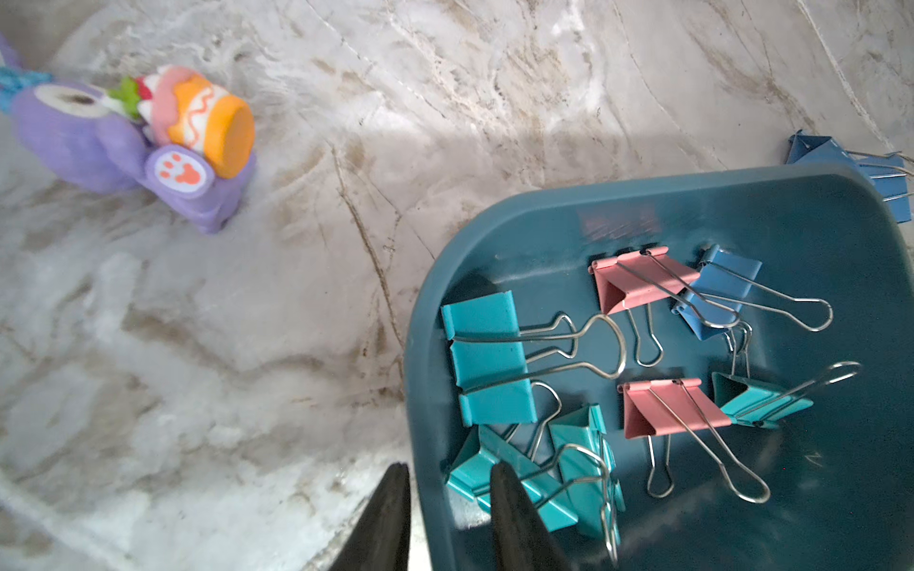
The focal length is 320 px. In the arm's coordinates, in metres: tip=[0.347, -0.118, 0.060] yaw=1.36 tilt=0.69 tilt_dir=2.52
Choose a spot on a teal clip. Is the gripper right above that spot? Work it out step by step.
Teal clip: at (483, 450)
Where the gripper would land: (419, 434)
Offset right in the picture ≈ 0.022 m
Offset up in the picture ≈ -0.002 m
Picture right, in the arm's axes = (cos(yaw), sin(yaw)) = (cos(1.36), sin(1.36)) = (0.209, 0.978)
Picture up, in the arm's axes = (-sin(yaw), cos(yaw)) = (-0.978, 0.209)
Move = offset right × picture right + offset up × picture up = 0.022 × (0.209, 0.978) + (-0.002) × (-0.978, 0.209) = (0.007, 0.021) m
Goal = tip + move = (0.347, -0.118) + (0.007, 0.021) = (0.354, -0.097) m
Distance to move = √(0.007² + 0.021²) = 0.022 m
Lined up (within 0.02 m)? 0.022 ≥ 0.02, so no
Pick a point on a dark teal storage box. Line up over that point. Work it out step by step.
Dark teal storage box: at (804, 219)
Where the gripper would land: (419, 434)
Offset right in the picture ≈ 0.185 m
Offset up in the picture ≈ 0.094 m
Picture right, in the arm's axes = (cos(yaw), sin(yaw)) = (cos(1.36), sin(1.36)) = (0.209, 0.978)
Picture up, in the arm's axes = (-sin(yaw), cos(yaw)) = (-0.978, 0.209)
Move = offset right × picture right + offset up × picture up = 0.185 × (0.209, 0.978) + 0.094 × (-0.978, 0.209) = (-0.053, 0.201) m
Goal = tip + move = (0.347, -0.118) + (-0.053, 0.201) = (0.294, 0.083) m
Distance to move = √((-0.053)² + 0.201²) = 0.208 m
Lined up before moving (within 0.02 m)? 0.208 ≥ 0.02, so no
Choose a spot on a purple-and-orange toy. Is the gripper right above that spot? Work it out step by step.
Purple-and-orange toy: at (163, 133)
Where the gripper would land: (419, 434)
Offset right in the picture ≈ -0.085 m
Offset up in the picture ≈ 0.094 m
Picture right, in the arm's axes = (cos(yaw), sin(yaw)) = (cos(1.36), sin(1.36)) = (0.209, 0.978)
Picture up, in the arm's axes = (-sin(yaw), cos(yaw)) = (-0.978, 0.209)
Move = offset right × picture right + offset up × picture up = -0.085 × (0.209, 0.978) + 0.094 × (-0.978, 0.209) = (-0.110, -0.063) m
Goal = tip + move = (0.347, -0.118) + (-0.110, -0.063) = (0.237, -0.181) m
Distance to move = √((-0.110)² + (-0.063)²) = 0.127 m
Lined up (within 0.02 m)? 0.127 ≥ 0.02, so no
